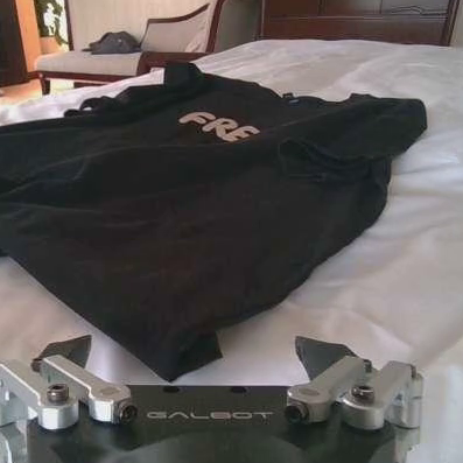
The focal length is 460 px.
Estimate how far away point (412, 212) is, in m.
0.372
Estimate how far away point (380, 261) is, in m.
0.310
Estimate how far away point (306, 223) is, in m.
0.347
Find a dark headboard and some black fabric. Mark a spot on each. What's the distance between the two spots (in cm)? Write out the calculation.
Dark headboard: pixel (408, 5), depth: about 253.0 cm
Black fabric: pixel (168, 219), depth: about 34.5 cm
Offset in the image plane: about 186.5 cm
Depth offset = 253.0 - 34.5 = 218.5 cm
Straight-line distance = sqrt(offset in the image plane^2 + depth offset^2) = sqrt(186.5^2 + 218.5^2) = 287.3 cm
